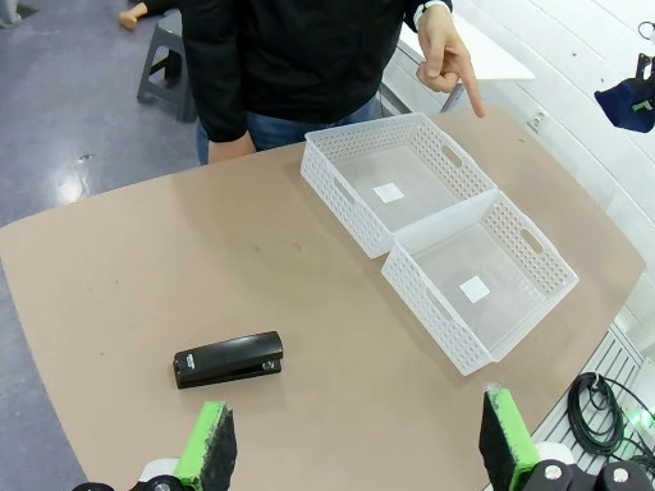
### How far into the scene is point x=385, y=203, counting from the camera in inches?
29.7

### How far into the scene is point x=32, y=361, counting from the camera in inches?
45.7

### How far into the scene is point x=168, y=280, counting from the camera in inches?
21.2

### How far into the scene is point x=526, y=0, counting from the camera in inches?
68.3

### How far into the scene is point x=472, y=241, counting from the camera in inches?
30.6

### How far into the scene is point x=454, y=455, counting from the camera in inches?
20.4

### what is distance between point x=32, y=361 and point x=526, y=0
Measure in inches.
92.4

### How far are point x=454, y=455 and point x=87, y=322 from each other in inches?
18.4

